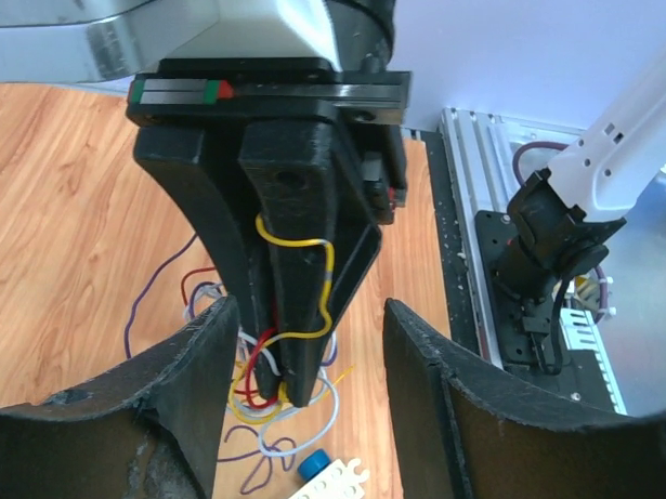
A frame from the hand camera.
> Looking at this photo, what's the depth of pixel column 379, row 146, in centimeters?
Close to 15.3 cm.
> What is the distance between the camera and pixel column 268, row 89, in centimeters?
The depth is 12.0 cm.
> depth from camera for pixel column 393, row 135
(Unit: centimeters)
Its depth is about 14.7 cm.
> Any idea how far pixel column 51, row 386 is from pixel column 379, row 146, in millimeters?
Estimated: 372 mm.
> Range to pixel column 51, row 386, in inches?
About 15.0 in.
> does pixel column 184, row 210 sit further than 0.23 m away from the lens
No
